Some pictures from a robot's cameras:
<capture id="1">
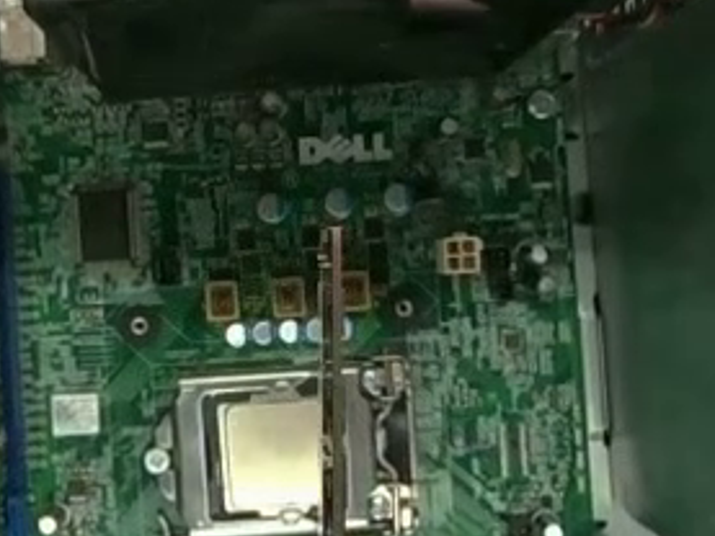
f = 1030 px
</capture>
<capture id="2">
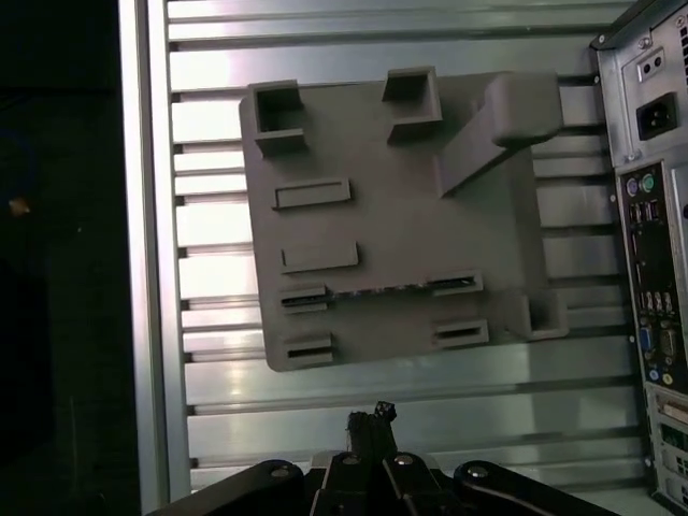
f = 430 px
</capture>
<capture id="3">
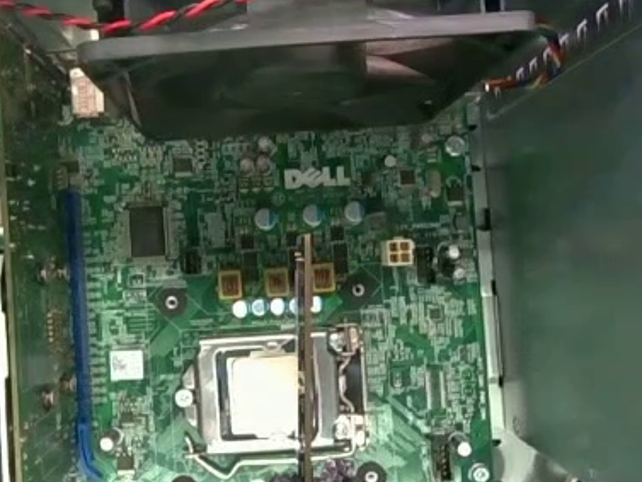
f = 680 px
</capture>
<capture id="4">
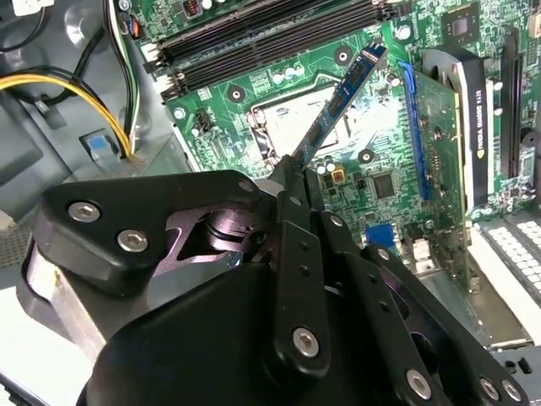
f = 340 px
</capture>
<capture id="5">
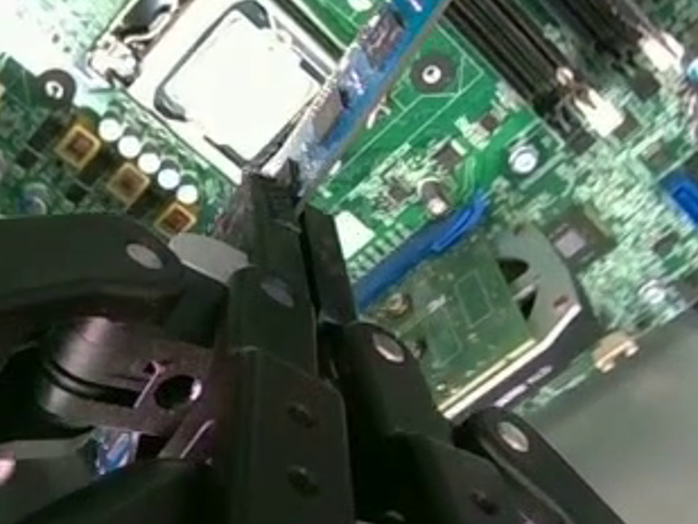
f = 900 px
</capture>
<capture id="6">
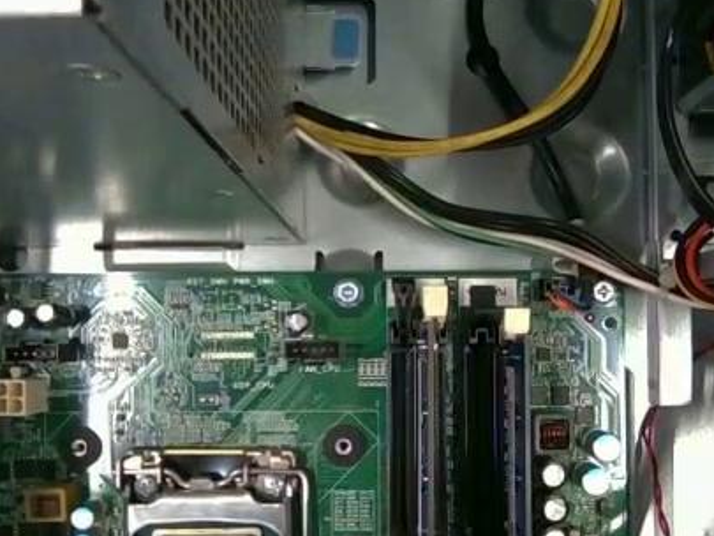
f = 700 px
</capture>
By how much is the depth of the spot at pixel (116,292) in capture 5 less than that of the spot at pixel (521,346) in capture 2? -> 22.1cm
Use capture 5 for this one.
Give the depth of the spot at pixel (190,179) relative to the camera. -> 26.3cm
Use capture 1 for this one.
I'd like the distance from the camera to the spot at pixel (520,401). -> 29.8cm
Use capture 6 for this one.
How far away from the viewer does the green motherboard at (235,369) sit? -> 19.9cm
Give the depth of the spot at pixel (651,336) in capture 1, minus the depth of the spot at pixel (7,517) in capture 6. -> 7.3cm
